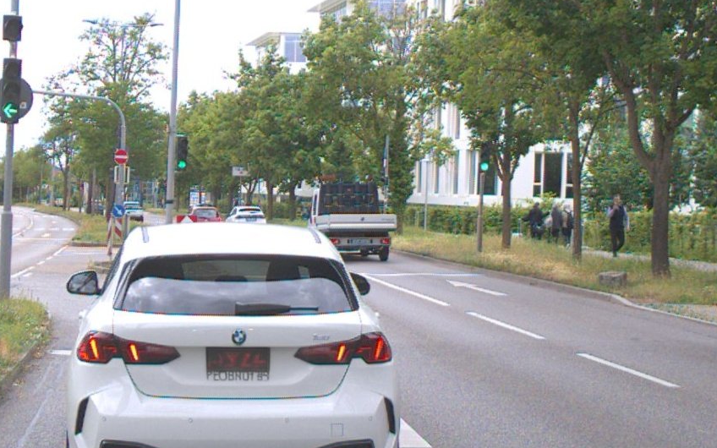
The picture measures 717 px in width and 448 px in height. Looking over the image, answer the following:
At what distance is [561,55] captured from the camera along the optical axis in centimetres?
3009

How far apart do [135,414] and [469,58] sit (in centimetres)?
2996

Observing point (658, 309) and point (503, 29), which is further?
point (503, 29)

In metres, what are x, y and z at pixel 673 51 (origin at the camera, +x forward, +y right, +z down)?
(28.20, 6.33, -3.32)

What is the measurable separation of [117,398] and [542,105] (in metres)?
34.1

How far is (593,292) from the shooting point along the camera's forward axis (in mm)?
26294

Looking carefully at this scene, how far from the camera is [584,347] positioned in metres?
16.5

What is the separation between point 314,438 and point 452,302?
17442 mm

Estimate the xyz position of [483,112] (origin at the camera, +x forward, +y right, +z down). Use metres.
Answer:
(34.79, 3.12, -2.67)

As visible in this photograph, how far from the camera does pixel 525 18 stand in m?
29.0

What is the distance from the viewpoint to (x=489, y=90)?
114 feet

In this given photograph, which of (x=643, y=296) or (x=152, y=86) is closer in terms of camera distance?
(x=643, y=296)

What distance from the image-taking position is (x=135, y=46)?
74.8 meters

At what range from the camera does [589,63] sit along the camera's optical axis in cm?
3089

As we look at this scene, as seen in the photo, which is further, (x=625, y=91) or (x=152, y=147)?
(x=152, y=147)

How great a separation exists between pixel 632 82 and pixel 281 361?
82.4 ft

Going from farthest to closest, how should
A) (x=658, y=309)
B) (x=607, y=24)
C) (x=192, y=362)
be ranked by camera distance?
(x=607, y=24), (x=658, y=309), (x=192, y=362)

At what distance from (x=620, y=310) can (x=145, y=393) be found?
56.6 feet

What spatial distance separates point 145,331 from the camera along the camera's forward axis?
21.2ft

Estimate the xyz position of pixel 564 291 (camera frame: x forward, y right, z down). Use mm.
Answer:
(27238, 4006, 1256)

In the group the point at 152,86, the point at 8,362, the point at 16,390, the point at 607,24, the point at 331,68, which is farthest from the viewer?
the point at 152,86

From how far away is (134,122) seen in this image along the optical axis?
204 ft

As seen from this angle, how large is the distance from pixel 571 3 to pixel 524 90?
318 inches
